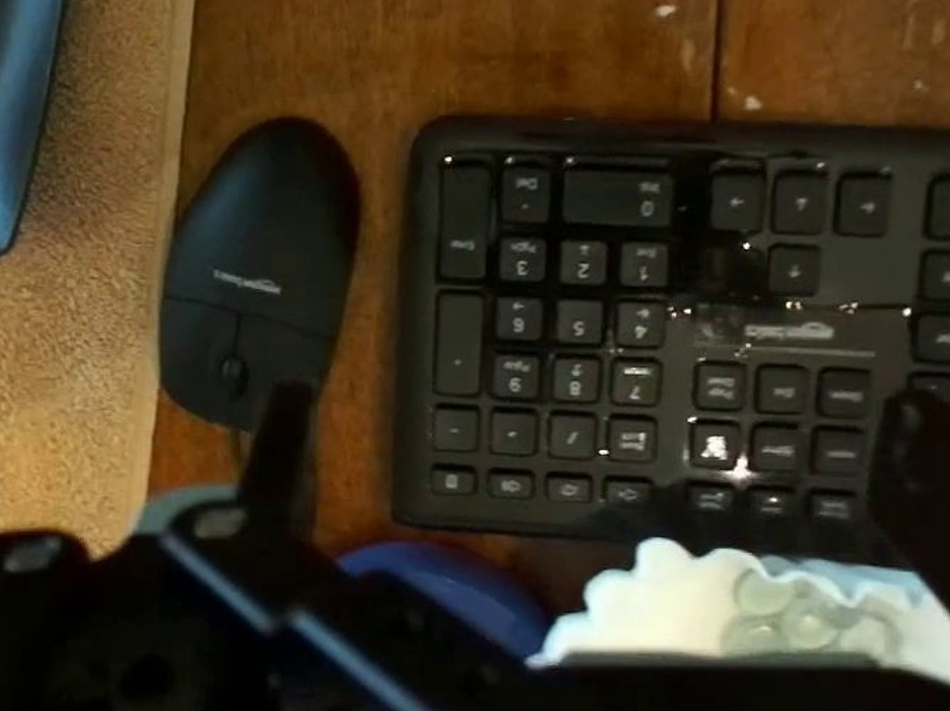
The black mouse, when compared with the brown towel at x=3, y=439 in the photo, sits on the right.
Sliding the black mouse over to the brown towel at x=3, y=439 would move it in the image in this vertical direction: down.
